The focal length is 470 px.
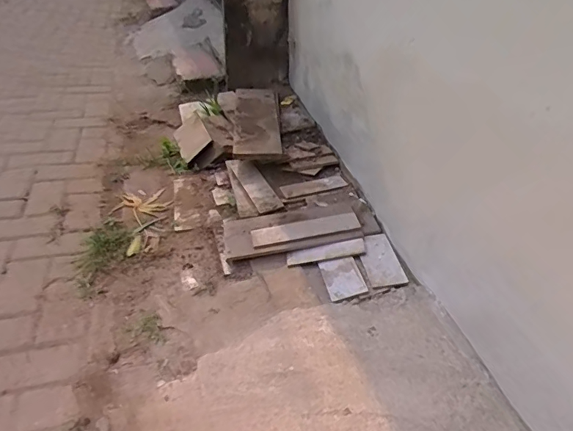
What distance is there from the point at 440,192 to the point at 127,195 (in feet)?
3.38

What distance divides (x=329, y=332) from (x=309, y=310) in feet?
0.31

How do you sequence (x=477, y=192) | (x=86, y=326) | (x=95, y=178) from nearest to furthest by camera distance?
1. (x=477, y=192)
2. (x=86, y=326)
3. (x=95, y=178)

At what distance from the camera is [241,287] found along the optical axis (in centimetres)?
115.4

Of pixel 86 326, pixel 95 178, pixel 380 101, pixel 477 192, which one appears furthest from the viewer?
pixel 95 178

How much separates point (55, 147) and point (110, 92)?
813 mm

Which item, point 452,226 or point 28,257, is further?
point 28,257

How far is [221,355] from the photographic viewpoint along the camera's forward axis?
0.95 meters

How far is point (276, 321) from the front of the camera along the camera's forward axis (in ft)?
3.34

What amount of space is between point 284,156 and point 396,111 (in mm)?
474

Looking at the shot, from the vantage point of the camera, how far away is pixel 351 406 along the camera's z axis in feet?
2.68

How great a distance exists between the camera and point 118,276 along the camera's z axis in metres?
1.22

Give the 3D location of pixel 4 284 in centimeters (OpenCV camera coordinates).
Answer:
(-70.6, 17.3, 119.6)

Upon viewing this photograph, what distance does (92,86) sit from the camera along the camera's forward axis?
2683mm

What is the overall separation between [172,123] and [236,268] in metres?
1.05

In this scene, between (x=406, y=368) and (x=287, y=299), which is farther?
(x=287, y=299)

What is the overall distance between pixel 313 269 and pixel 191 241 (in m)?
0.38

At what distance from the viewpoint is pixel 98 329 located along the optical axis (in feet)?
3.50

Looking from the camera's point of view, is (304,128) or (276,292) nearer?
(276,292)

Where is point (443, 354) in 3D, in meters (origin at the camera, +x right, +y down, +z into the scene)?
(0.307, 0.271, 0.896)

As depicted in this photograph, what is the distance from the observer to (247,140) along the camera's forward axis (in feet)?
5.09

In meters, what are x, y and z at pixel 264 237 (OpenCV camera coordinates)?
(-0.057, 0.058, 1.232)

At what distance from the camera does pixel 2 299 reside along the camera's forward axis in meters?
1.14
